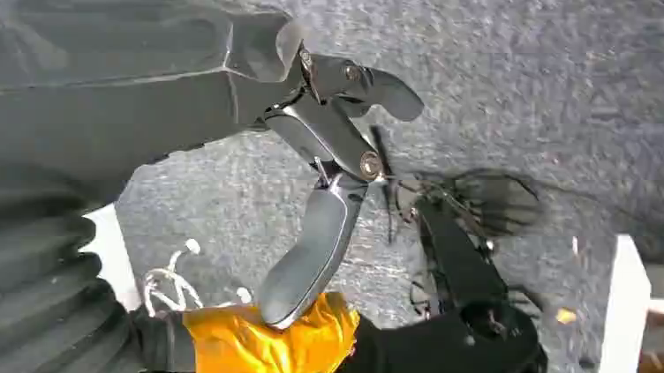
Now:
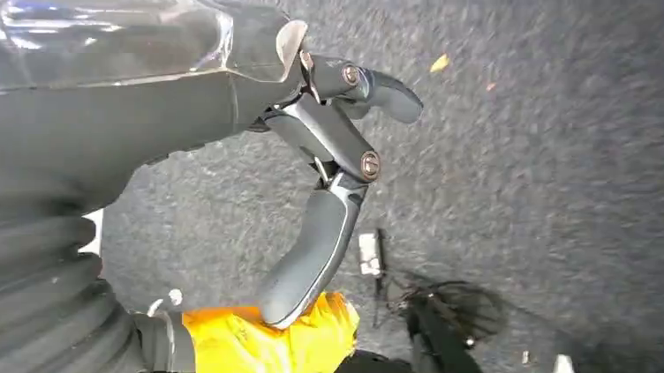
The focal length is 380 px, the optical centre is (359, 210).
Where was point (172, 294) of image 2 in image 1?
[188, 243]
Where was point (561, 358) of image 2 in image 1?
[621, 239]
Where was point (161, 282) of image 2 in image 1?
[176, 234]
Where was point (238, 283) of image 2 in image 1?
[246, 221]
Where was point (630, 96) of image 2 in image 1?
out of view
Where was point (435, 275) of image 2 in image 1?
[450, 168]
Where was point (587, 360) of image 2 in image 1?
[658, 235]
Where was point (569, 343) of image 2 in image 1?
[632, 218]
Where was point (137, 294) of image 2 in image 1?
[160, 250]
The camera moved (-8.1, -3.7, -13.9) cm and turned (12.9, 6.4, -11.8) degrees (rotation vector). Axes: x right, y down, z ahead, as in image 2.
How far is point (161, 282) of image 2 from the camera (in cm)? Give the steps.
Match in image 1: (176, 234)
Lens distortion: small
Corrected for the turn = (176, 234) rotated by (-12.9, -6.4, 11.8) degrees = (104, 279)
Shift in x = 104 − 161 = -57 px
Pixels from centre = 104 − 359 = -255 px
Depth = (focal length × move right − pixels from centre × move ahead) ÷ shift = (380 × (-8.1) − (-255) × (-13.9)) ÷ (-57) = (-3078 − 3544.5) ÷ (-57) = -6622.5 ÷ (-57) = 116.2 cm
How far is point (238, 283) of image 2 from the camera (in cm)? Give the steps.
Match in image 1: (246, 221)
Lens distortion: small
Corrected for the turn = (246, 221) rotated by (-12.9, -6.4, 11.8) degrees = (185, 280)
Shift in x = 185 − 238 = -53 px
Pixels from centre = 185 − 359 = -174 px
Depth = (focal length × move right − pixels from centre × move ahead) ÷ shift = (380 × (-8.1) − (-174) × (-13.9)) ÷ (-53) = (-3078 − 2418.6) ÷ (-53) = -5496.6 ÷ (-53) = 103.7 cm
